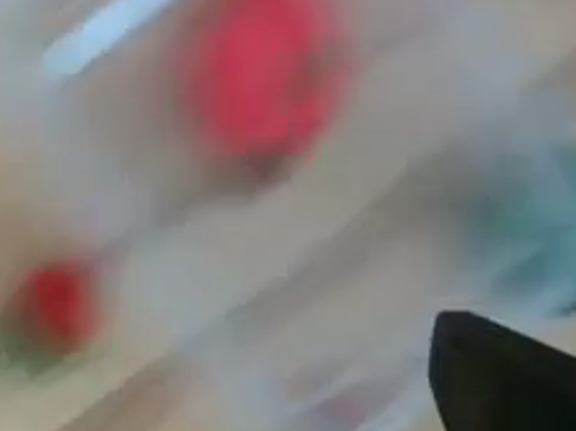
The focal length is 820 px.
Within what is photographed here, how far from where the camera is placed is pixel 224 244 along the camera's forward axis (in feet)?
0.998

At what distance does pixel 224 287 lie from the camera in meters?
0.308

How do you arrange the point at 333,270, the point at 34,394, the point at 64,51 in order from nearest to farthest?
the point at 64,51 → the point at 34,394 → the point at 333,270

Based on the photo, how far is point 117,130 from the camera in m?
0.284

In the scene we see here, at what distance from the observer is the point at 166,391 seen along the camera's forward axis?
309 millimetres

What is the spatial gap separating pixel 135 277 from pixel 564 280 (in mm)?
146

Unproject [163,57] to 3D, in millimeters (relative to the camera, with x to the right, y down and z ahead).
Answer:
(-44, -55, 283)

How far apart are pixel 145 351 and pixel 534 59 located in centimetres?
18.0

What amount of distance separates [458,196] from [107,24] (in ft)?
0.481

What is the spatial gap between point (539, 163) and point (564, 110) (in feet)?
0.071

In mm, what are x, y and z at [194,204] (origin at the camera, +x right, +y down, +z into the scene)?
(-35, -4, 297)

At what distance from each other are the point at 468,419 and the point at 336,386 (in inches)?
9.09

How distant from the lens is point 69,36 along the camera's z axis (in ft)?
0.894

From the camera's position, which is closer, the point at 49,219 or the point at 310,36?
the point at 310,36

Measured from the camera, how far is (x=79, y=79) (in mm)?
276

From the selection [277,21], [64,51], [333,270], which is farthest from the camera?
[333,270]

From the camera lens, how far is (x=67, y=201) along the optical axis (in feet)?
0.929

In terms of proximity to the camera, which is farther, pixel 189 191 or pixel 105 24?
pixel 189 191

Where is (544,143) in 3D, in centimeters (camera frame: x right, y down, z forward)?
(9.4, -2.7, 33.4)

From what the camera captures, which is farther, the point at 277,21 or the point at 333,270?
the point at 333,270

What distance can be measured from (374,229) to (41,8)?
14.6 centimetres

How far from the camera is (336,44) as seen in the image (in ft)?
0.988

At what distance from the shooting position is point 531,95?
0.328 m
